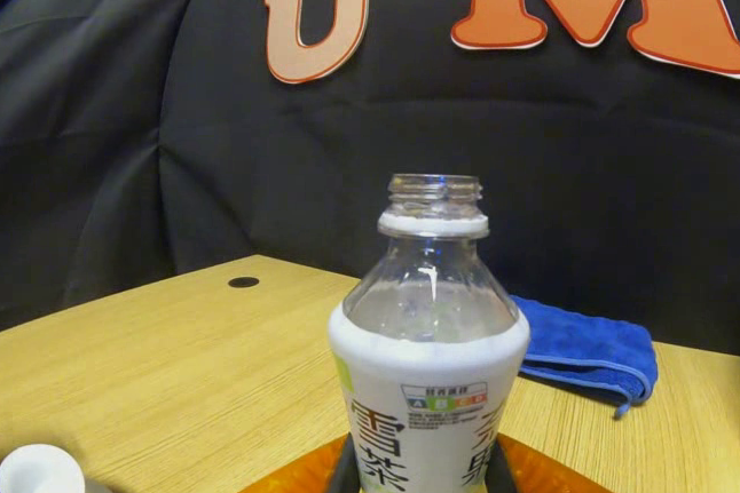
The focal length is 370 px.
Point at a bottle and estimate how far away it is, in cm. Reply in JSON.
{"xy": [428, 324], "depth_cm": 8.7}
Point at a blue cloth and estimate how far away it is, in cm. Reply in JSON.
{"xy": [591, 352], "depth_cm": 32.3}
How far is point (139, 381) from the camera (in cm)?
28.8
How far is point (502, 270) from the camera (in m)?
0.467
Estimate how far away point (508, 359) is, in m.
0.089
